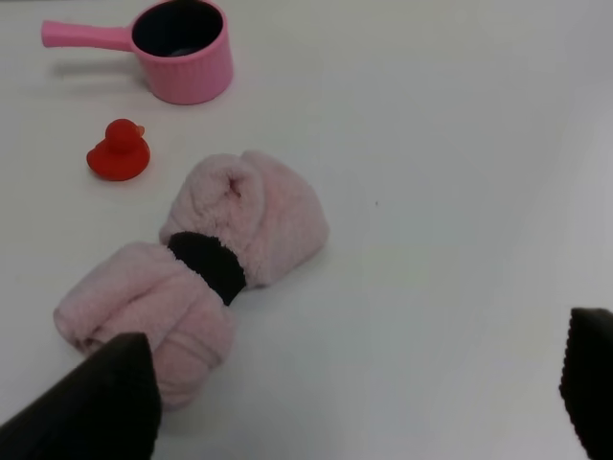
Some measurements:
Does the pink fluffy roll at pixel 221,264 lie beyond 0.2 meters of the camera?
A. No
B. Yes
B

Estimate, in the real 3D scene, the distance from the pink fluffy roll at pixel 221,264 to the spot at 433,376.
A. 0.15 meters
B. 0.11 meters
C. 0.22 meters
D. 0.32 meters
A

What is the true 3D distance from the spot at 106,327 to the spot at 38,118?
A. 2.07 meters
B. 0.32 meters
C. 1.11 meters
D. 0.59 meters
B

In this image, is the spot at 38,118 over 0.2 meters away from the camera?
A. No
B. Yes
B

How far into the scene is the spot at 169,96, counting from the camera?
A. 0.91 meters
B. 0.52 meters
B

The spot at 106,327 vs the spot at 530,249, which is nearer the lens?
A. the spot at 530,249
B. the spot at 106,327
B

